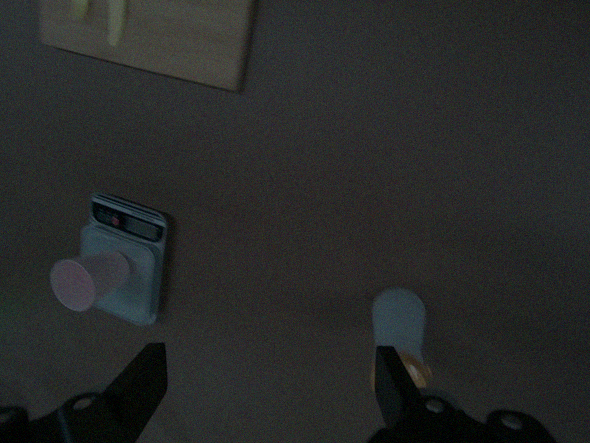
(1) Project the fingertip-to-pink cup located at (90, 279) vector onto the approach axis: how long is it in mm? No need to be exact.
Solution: Around 318 millimetres.
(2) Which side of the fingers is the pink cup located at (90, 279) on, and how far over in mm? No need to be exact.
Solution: Left: 268 millimetres.
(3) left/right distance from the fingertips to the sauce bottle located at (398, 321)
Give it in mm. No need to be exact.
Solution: Right: 132 millimetres.
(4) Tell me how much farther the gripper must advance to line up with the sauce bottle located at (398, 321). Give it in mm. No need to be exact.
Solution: Around 244 millimetres.
